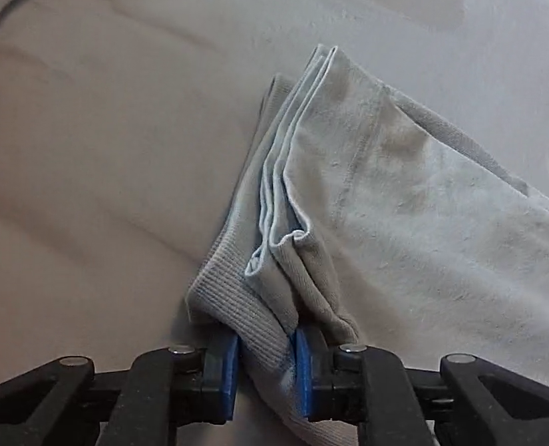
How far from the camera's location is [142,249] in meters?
0.213

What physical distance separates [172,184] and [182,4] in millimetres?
138

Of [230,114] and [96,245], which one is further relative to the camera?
[230,114]

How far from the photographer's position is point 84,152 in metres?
0.227

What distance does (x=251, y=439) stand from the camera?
0.182m

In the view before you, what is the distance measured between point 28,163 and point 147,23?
0.389 ft

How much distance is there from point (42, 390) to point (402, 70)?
12.82 inches

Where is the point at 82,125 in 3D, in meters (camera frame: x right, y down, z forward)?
(-0.097, -0.049, 0.234)

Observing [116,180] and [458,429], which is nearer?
[458,429]

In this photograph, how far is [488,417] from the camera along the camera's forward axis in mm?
71

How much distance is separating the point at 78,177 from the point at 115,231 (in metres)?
0.034

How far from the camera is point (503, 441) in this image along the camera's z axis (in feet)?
0.208

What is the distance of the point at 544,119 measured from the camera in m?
0.395

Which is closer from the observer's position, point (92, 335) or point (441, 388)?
point (441, 388)

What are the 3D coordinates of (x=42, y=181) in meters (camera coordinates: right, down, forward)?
(-0.108, -0.019, 0.212)

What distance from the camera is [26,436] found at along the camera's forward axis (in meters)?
0.064

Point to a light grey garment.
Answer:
(434, 204)

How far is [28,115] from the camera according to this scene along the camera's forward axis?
225 millimetres
